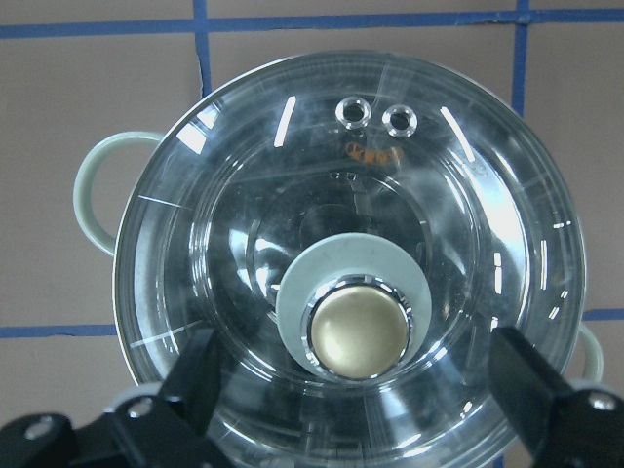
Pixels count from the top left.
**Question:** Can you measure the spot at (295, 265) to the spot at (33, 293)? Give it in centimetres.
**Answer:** About 28.8 centimetres.

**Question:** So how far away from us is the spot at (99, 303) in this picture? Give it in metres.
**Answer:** It's 0.375 metres away.

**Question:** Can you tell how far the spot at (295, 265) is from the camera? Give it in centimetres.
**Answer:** Approximately 19.6 centimetres.

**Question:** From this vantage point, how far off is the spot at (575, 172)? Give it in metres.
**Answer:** Around 0.358 metres.

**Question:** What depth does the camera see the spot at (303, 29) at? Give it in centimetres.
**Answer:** It's roughly 34.0 centimetres from the lens.

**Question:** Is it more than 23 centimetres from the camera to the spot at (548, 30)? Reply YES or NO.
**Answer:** YES

